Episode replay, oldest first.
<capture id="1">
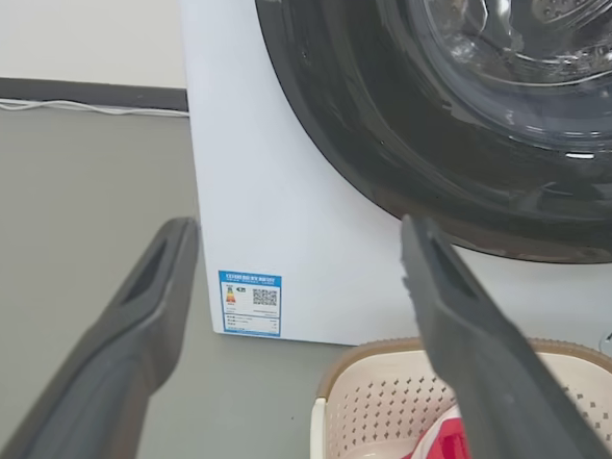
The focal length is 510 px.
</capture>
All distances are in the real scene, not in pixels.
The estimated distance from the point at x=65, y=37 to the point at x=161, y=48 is 0.196 m.
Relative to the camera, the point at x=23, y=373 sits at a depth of 0.623 m.
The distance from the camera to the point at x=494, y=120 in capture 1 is 0.399 m.
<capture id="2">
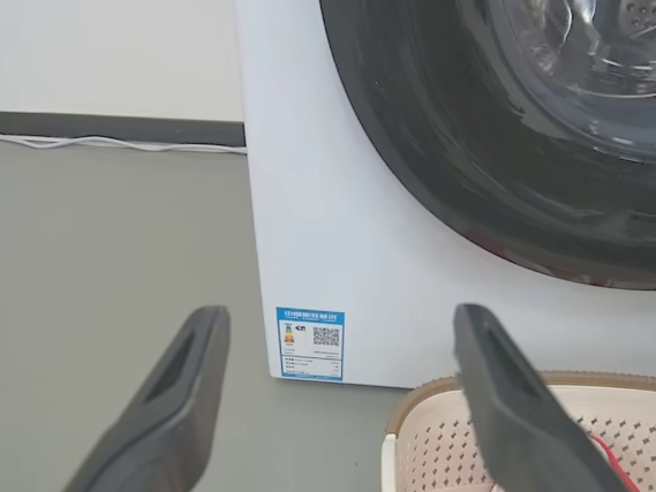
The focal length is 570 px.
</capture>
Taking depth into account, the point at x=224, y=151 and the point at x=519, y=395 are 1.020 m apart.
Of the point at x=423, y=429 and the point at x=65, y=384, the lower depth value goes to the point at x=423, y=429.
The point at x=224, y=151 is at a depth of 1.053 m.
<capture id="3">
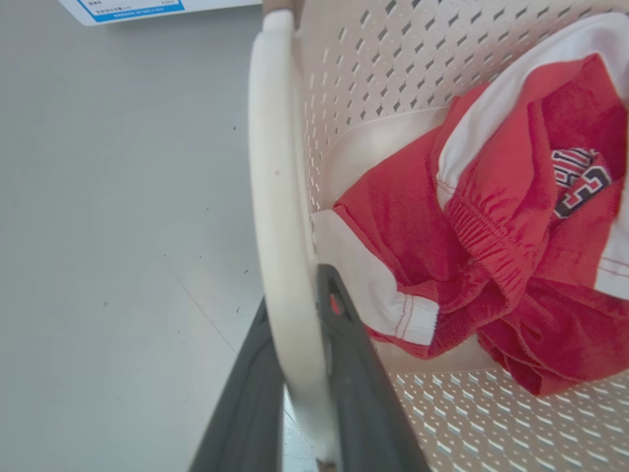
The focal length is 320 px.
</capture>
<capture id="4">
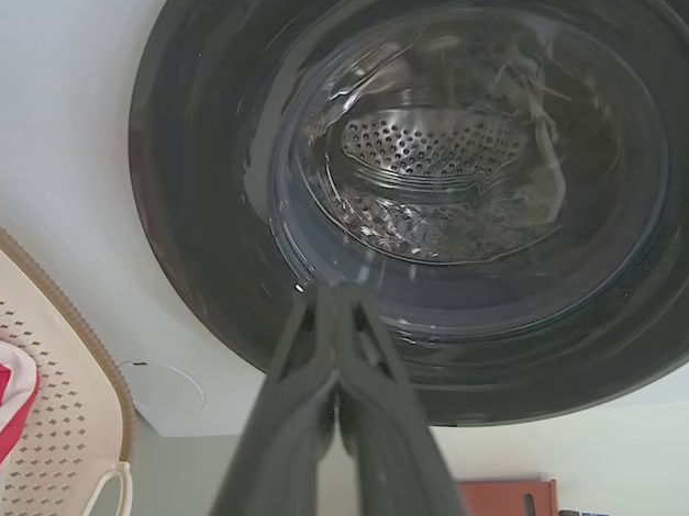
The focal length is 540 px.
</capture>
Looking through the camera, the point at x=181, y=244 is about 0.455 m away.
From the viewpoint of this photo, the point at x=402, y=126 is 0.430 m away.
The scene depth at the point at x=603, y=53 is 0.336 m.
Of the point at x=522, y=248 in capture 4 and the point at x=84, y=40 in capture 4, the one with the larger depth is the point at x=522, y=248 in capture 4.
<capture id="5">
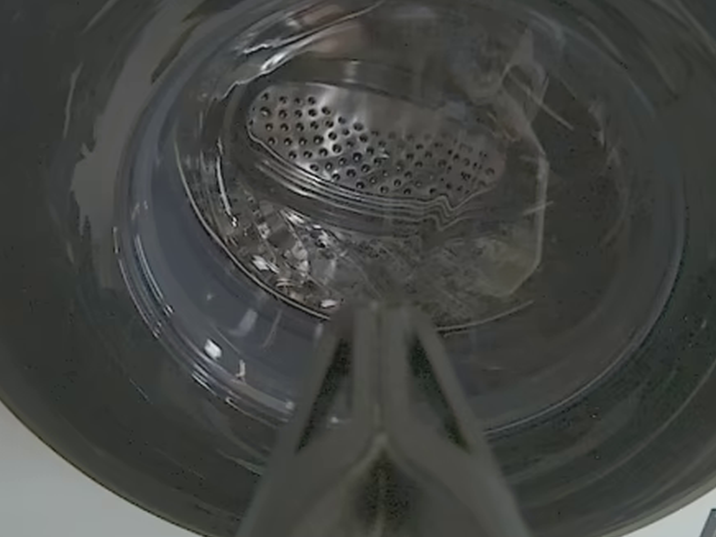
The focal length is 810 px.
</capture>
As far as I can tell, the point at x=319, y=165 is 0.459 m from the camera.
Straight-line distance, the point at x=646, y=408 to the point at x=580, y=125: 0.174 m.
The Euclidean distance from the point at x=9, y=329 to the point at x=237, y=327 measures 0.130 m.
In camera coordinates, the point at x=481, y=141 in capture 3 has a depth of 0.168 m.
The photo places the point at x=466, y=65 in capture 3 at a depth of 0.183 m.
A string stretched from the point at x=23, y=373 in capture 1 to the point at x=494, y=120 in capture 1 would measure 0.589 m.
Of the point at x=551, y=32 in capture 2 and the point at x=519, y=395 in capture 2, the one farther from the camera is the point at x=551, y=32 in capture 2.
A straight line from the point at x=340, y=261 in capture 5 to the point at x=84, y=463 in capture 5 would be 0.207 m long.
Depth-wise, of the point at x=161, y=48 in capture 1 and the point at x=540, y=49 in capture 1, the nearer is the point at x=540, y=49 in capture 1.
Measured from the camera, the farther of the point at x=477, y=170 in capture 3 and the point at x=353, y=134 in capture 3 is the point at x=353, y=134 in capture 3.
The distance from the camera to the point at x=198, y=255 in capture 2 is 0.833 m.
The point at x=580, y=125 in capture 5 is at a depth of 0.401 m.
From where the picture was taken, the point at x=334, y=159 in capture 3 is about 0.218 m away.
